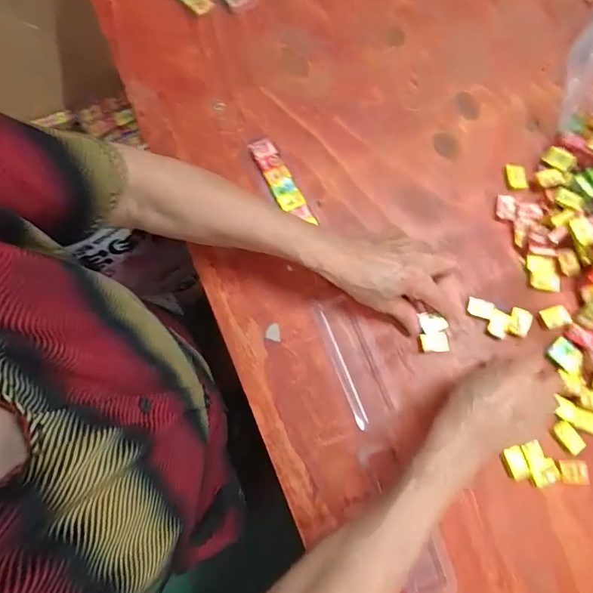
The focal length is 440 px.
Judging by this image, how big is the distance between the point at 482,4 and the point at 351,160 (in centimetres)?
26.8

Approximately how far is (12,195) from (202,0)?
1.337 feet

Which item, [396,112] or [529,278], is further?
[396,112]

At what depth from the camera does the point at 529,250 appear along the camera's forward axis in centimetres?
45.8

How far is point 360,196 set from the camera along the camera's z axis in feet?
1.583

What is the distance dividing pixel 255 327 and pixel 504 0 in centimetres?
50.3

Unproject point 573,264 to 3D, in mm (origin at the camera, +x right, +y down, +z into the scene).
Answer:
(290, -34, 459)

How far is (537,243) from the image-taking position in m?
0.453

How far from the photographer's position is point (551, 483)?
40.4 centimetres

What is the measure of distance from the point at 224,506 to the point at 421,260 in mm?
322

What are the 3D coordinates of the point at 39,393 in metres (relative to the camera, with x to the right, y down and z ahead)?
(-0.150, 0.057, 0.256)

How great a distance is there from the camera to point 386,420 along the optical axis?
0.428m

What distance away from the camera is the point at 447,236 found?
1.560ft

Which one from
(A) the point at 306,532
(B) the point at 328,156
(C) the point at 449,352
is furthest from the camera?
(B) the point at 328,156

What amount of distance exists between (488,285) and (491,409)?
15.8cm

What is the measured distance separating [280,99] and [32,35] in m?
0.507

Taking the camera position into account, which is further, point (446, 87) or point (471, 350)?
point (446, 87)

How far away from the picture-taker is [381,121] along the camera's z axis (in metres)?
0.506

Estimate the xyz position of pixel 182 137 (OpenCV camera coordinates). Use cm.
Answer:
(-12.9, -18.0, 49.4)

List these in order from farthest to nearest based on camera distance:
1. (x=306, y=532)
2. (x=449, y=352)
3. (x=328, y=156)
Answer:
1. (x=328, y=156)
2. (x=449, y=352)
3. (x=306, y=532)

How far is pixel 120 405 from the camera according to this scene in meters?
0.315

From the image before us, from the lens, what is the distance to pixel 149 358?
1.160 ft
